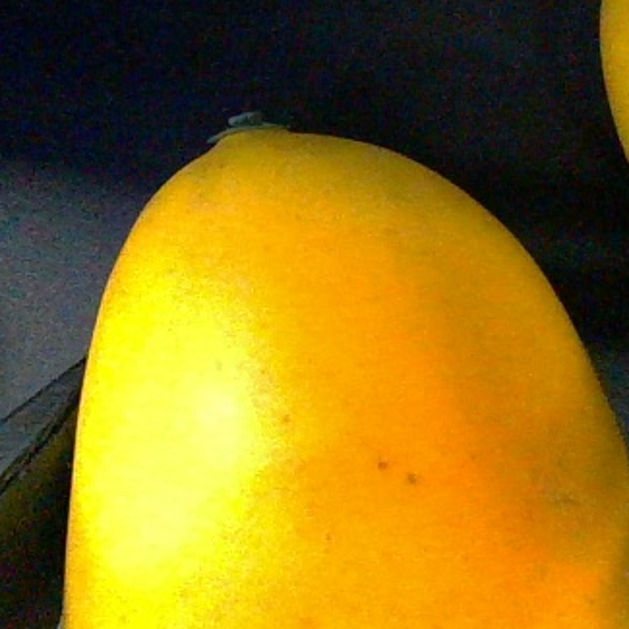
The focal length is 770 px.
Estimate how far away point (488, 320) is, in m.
0.08
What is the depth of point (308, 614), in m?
0.06
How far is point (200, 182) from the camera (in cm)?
8.3
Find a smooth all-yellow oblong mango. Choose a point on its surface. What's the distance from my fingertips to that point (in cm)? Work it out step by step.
Where the fingertips would meet: at (407, 375), depth ≈ 10.0 cm
Smooth all-yellow oblong mango: at (349, 440), depth ≈ 6.8 cm
Ahead = object depth − fingertip depth = 6.8 − 10.0 = -3.2 cm
Right of the fingertips ≈ -0.8 cm
Down from the fingertips ≈ -0.2 cm
Distance = √(ahead² + right² + down²) = √((-3.2)² + (-0.8)² + (-0.2)²) = 3.3 cm
